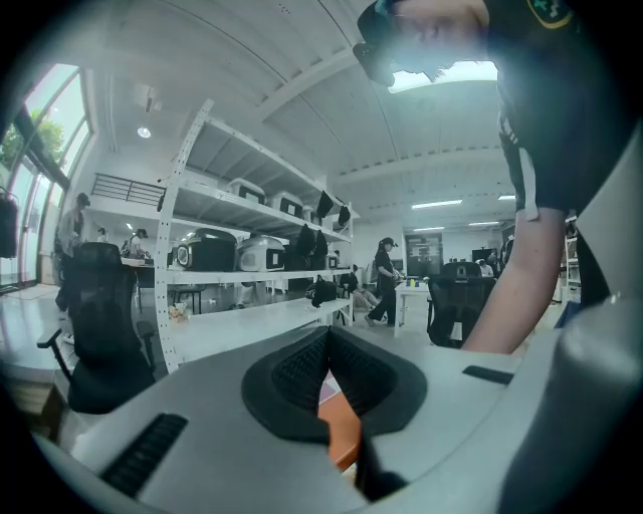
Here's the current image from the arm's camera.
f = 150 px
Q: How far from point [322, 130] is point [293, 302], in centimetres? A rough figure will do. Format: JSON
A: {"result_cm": 230}
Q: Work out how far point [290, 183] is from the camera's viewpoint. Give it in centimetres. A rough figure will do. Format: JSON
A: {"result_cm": 133}
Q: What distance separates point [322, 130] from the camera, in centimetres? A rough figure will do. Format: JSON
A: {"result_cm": 172}
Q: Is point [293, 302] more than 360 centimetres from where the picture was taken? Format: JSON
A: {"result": false}
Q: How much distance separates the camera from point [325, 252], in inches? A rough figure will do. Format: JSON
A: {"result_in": 56}
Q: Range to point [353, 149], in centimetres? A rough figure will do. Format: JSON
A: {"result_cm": 209}
